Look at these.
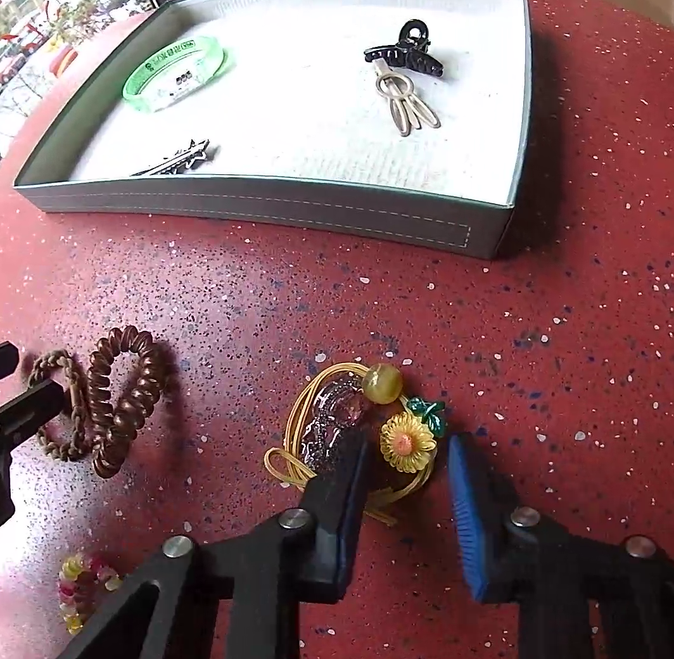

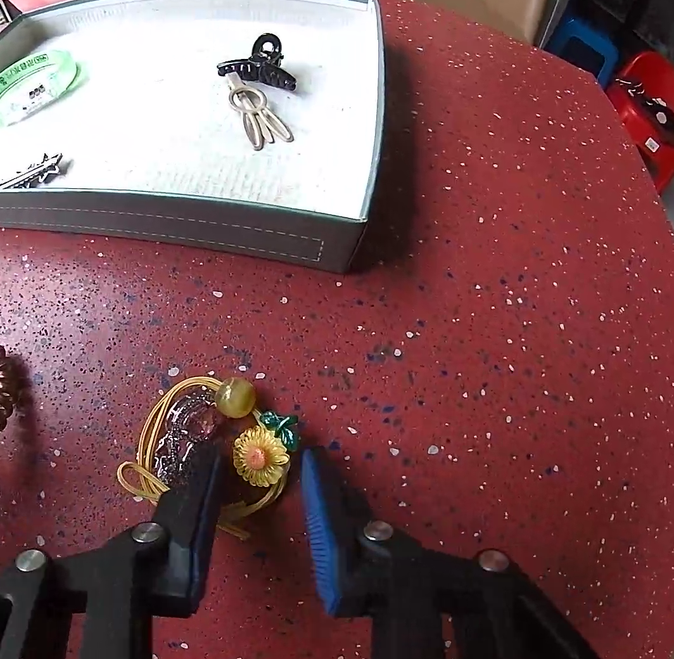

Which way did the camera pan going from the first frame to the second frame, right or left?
Right.
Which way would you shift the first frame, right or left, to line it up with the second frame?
Left.
